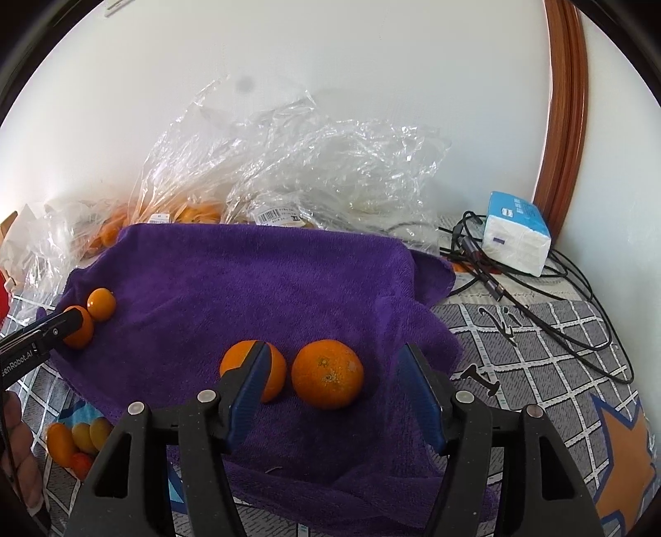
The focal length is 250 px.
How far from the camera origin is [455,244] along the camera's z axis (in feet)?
0.980

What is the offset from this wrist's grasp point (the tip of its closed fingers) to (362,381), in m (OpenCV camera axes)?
(0.014, 0.019, 0.004)

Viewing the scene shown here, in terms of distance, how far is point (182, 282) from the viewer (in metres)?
0.223

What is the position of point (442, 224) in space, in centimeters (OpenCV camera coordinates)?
(15.7, -8.3, 34.4)

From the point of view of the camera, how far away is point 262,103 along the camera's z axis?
0.284m

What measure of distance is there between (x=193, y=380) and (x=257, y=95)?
1.168ft

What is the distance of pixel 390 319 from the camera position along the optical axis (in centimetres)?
16.6

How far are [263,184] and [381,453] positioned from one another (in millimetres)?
294

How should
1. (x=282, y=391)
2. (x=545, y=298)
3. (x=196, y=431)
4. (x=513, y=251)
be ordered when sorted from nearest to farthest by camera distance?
1. (x=196, y=431)
2. (x=282, y=391)
3. (x=545, y=298)
4. (x=513, y=251)

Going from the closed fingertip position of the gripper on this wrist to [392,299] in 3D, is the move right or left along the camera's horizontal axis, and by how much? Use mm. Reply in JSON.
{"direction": "right", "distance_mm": 38}

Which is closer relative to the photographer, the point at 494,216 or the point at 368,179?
the point at 494,216

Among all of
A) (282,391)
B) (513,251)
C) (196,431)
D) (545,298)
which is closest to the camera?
(196,431)

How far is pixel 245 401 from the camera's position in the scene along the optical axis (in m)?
0.076

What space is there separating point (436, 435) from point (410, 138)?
0.256m

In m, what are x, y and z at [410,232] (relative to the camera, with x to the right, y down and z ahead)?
(0.087, -0.057, 0.281)

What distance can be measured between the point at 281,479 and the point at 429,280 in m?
0.195

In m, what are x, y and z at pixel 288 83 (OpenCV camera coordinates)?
(-0.065, -0.274, 0.270)

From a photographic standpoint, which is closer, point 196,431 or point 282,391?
point 196,431

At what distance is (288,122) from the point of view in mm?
283

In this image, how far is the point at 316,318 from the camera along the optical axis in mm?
194

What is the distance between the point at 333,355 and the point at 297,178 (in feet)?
0.756

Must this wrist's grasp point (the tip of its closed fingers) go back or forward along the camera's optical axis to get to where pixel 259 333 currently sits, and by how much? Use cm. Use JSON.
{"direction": "forward", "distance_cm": 5.2}

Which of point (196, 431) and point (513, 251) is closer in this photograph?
point (196, 431)

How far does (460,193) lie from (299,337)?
13.78 inches

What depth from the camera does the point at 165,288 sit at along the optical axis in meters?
0.215

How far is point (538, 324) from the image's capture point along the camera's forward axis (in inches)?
7.42

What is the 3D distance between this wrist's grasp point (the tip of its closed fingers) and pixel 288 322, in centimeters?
7.2
